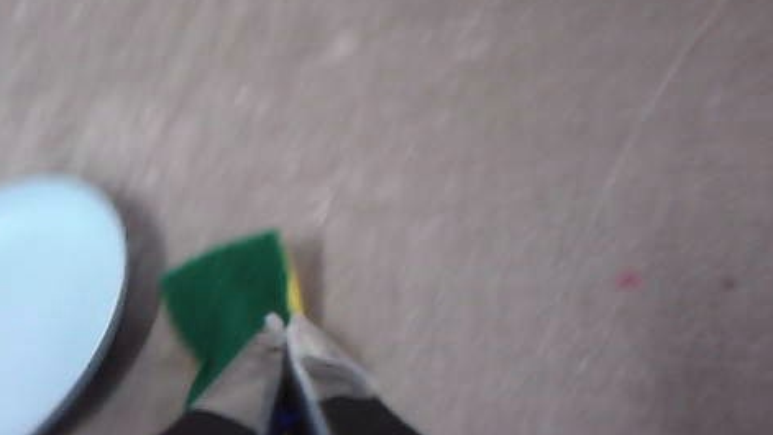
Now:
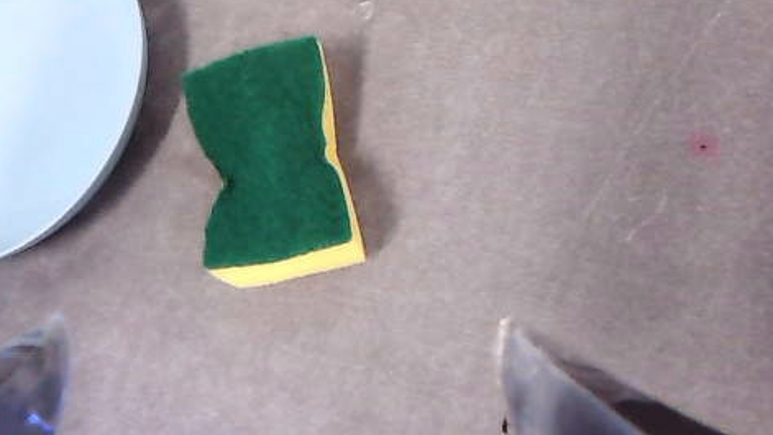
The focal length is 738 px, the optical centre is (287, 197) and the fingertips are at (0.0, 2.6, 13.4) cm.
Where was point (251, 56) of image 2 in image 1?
[220, 253]
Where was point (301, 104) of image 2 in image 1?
[267, 284]
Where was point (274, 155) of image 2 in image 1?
[246, 329]
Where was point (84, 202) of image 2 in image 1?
[66, 406]
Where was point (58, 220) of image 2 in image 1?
[39, 427]
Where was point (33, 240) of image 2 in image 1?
out of view
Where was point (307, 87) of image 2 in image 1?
[272, 269]
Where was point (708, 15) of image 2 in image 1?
[604, 180]
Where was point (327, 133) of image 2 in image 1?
[294, 309]
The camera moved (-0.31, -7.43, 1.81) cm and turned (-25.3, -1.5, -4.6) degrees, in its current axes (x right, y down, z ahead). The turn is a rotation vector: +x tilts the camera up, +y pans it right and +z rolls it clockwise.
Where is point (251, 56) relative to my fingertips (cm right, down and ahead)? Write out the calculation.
Same point in image 1: (220, 253)
Lens distortion: small
Without the rotation = (220, 253) rotated by (25.3, 1.5, 4.6) degrees = (245, -90)
Parallax in y = -90 - 56 = -146 px
Pixels from centre = -90 - 197 = -287 px
Depth = (focal length * move down - pixels from centre * move ahead) / parallax = (738 * (-7.43) - (-287) * 1.81) / (-146) = (-5483.34 - (-519.47)) / (-146) = -4963.87 / (-146) = 34.0 cm
Right of the camera = (x - centre x) * depth / focal length = (251 - 287) * 34.0 / 738 = -1.7 cm
Down from the camera = (y - centre y) * depth / focal length = (56 - 197) * 34.0 / 738 = -6.5 cm
From the fingertips = (right, down, depth) - fingertips = (-1.7, -6.5, 34.0) - (0.0, 2.6, 13.4) = (-1.7, -9.1, 20.6) cm
Would closing now pinch that exact spot? no
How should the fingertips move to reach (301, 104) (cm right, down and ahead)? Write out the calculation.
Same point in image 1: (267, 284)
Lens distortion: small
Without the rotation = (267, 284) rotated by (25.3, 1.5, 4.6) degrees = (293, -52)
Parallax in y = -52 - 104 = -156 px
Pixels from centre = -52 - 197 = -249 px
Depth = (focal length * move down - pixels from centre * move ahead) / parallax = (738 * (-7.43) - (-249) * 1.81) / (-156) = (-5483.34 - (-450.69)) / (-156) = -5032.65 / (-156) = 32.3 cm
Right of the camera = (x - centre x) * depth / focal length = (301 - 287) * 32.3 / 738 = 0.6 cm
Down from the camera = (y - centre y) * depth / focal length = (104 - 197) * 32.3 / 738 = -4.1 cm
From the fingertips = (right, down, depth) - fingertips = (0.6, -4.1, 32.3) - (0.0, 2.6, 13.4) = (0.6, -6.7, 18.9) cm
Would closing now pinch that exact spot? no
